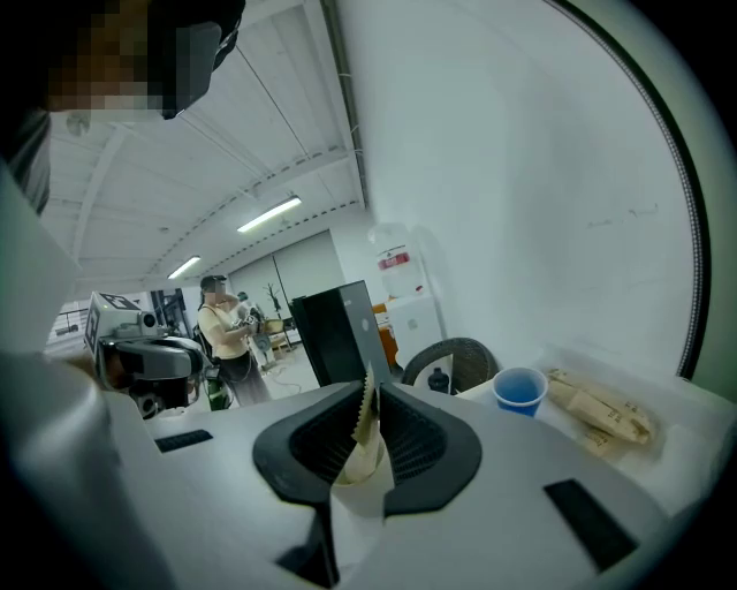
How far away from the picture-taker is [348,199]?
344.7 centimetres

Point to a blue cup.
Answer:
(521, 391)

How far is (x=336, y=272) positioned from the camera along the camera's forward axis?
368.6 centimetres

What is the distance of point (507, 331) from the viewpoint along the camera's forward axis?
40.9 cm

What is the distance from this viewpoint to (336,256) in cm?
364.4

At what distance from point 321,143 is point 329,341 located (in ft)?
7.72

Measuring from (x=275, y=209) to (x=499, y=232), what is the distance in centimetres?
281.4

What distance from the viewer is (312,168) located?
196.2 centimetres

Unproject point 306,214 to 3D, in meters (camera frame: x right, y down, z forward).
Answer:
(-1.353, -1.756, 3.455)

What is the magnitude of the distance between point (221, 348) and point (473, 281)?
61.82 inches

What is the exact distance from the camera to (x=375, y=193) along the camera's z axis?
2.10 m

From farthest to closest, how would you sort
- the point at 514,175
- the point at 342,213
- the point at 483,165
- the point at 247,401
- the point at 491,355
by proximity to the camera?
1. the point at 342,213
2. the point at 247,401
3. the point at 491,355
4. the point at 483,165
5. the point at 514,175

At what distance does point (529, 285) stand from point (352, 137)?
2373 millimetres

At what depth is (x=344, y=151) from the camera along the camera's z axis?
191.9 centimetres

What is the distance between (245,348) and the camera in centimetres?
120.1

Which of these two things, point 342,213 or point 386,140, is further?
point 342,213

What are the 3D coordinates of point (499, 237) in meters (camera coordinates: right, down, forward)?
(0.310, -0.138, 0.347)

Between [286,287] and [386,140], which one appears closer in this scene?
[386,140]
